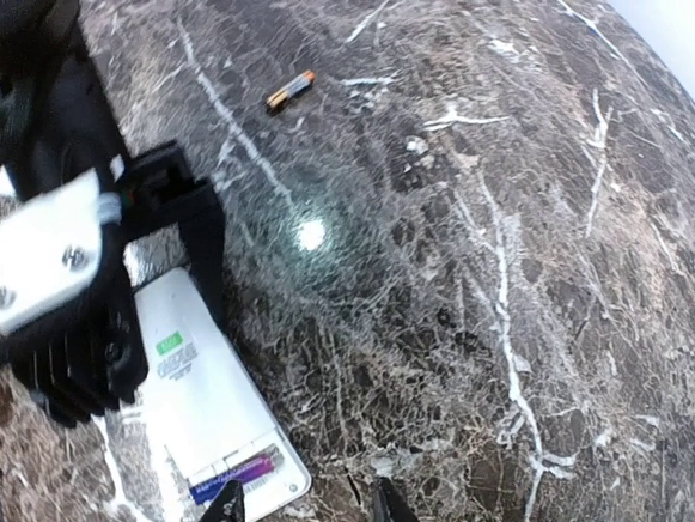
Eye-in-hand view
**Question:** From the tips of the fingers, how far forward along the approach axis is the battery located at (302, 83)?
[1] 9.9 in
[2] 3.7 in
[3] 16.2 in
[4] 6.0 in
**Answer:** 1

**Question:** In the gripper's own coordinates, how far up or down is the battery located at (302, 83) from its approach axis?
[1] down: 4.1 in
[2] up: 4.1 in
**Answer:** 2

